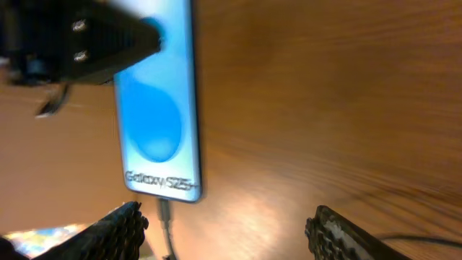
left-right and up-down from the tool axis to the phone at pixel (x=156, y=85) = Left by 5.0 centimeters, up by 3.2 centimeters.
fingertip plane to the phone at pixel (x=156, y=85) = 8.7 centimeters.
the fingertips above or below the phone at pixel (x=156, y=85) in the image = Below.
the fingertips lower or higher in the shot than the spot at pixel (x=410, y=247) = Higher.
